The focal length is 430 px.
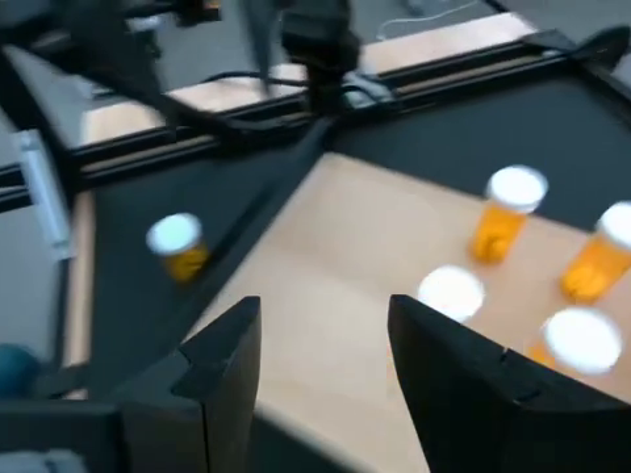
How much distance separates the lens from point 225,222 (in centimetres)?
49.6

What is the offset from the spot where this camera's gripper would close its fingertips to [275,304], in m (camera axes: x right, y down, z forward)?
(-0.027, 0.023, 0.155)

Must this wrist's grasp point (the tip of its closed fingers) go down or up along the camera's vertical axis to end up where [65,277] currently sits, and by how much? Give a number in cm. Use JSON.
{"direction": "down", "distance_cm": 2.8}

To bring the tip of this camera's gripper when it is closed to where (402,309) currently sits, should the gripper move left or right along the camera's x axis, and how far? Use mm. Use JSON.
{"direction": "right", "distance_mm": 17}

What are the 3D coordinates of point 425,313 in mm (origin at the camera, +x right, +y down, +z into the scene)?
(23, 17, 94)

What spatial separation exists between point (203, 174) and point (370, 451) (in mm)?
420

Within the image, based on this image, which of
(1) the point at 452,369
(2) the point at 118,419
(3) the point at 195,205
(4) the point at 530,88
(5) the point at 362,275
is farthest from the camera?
(4) the point at 530,88

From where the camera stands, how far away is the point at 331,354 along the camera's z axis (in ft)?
0.799

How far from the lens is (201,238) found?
0.484 metres

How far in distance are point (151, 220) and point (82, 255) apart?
0.293 ft

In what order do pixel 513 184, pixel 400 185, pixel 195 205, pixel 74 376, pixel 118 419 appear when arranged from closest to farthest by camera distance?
pixel 118 419
pixel 513 184
pixel 400 185
pixel 74 376
pixel 195 205

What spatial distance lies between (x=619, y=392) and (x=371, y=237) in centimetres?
15.6

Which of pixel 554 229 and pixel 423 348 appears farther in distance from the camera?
pixel 554 229

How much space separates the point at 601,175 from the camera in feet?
1.694

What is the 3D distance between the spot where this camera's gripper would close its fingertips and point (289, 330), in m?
0.149

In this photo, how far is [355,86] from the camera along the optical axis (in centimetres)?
56.9

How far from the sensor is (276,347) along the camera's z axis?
247 mm

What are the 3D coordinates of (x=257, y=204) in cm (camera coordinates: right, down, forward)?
(-3.9, -2.1, 27.9)

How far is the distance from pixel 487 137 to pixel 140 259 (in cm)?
45.6

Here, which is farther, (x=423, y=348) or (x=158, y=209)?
(x=158, y=209)

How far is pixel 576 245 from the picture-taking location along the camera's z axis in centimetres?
28.3

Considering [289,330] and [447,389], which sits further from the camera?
[289,330]

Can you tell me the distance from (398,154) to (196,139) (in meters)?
0.269

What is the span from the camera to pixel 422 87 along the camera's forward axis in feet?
1.999

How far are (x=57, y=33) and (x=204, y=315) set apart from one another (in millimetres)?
181

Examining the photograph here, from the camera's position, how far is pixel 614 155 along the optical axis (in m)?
0.534

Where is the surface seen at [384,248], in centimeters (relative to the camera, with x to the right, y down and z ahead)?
(4.5, 0.8, 28.7)
